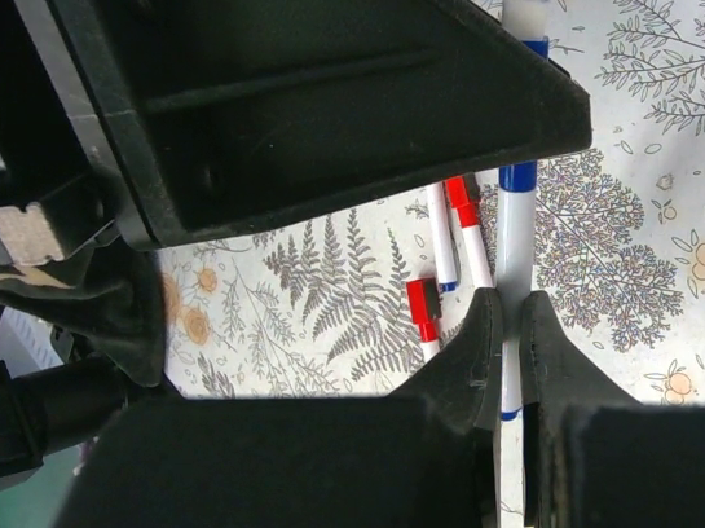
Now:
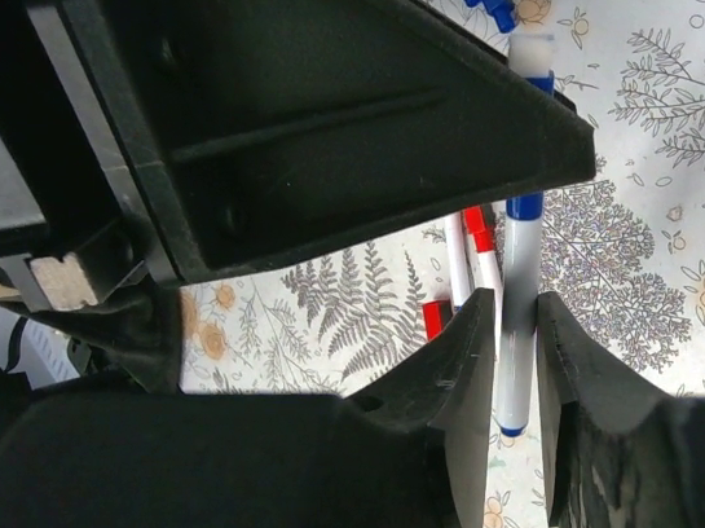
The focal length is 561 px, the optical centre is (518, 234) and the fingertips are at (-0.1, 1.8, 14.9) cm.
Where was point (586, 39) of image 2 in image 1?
[571, 0]
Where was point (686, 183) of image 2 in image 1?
[676, 149]
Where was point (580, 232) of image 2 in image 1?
[567, 203]
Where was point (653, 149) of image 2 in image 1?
[642, 115]
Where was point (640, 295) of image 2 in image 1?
[630, 268]
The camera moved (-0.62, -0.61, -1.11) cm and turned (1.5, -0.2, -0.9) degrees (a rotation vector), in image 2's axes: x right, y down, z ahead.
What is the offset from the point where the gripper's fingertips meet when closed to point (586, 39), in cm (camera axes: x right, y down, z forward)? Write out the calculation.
Match in image 1: (571, 0)
Lens distortion: small
Without the rotation = (571, 0) rotated by (-1.5, 0.2, 0.9) degrees = (576, 18)
Parallax in y = 18 - 39 = -21 px
Pixels from centre = 18 - 234 = -216 px
Depth = (focal length * move down - pixels from centre * move ahead) / parallax = (561 * (-0.61) - (-216) * (-1.11)) / (-21) = (-342.21 - 239.76) / (-21) = -581.97 / (-21) = 27.7 cm
Right of the camera = (x - centre x) * depth / focal length = (586 - 518) * 27.7 / 561 = 3.4 cm
Down from the camera = (y - centre y) * depth / focal length = (39 - 234) * 27.7 / 561 = -9.6 cm
From the fingertips = (right, down, depth) - fingertips = (3.4, -9.6, 27.7) - (-0.1, 1.8, 14.9) = (3.5, -11.4, 12.8) cm
Would the fingertips close on that exact spot? no
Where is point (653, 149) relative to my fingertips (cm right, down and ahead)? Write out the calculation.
Match in image 1: (642, 115)
Lens distortion: small
Without the rotation = (642, 115) rotated by (-1.5, 0.2, 0.9) degrees = (645, 132)
Parallax in y = 132 - 149 = -17 px
Pixels from centre = 132 - 234 = -102 px
Depth = (focal length * move down - pixels from centre * move ahead) / parallax = (561 * (-0.61) - (-102) * (-1.11)) / (-17) = (-342.21 - 113.22) / (-17) = -455.43 / (-17) = 26.8 cm
Right of the camera = (x - centre x) * depth / focal length = (653 - 518) * 26.8 / 561 = 6.4 cm
Down from the camera = (y - centre y) * depth / focal length = (149 - 234) * 26.8 / 561 = -4.1 cm
From the fingertips = (right, down, depth) - fingertips = (6.4, -4.1, 26.8) - (-0.1, 1.8, 14.9) = (6.5, -5.9, 11.9) cm
Would the fingertips close on that exact spot? no
